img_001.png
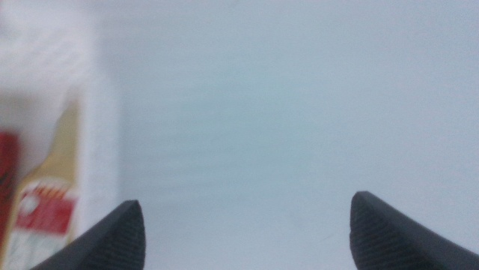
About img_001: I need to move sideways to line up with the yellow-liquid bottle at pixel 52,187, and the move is 5.7 inches left.
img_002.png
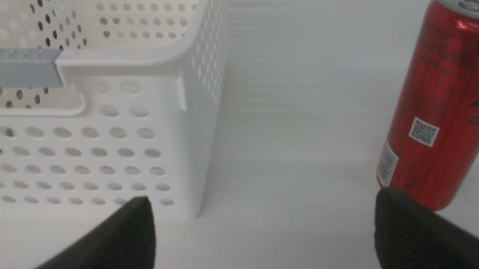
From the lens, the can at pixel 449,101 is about 8.1 inches away.
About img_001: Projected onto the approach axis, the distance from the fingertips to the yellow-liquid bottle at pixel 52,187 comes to 5.0 inches.
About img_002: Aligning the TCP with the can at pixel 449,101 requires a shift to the right.
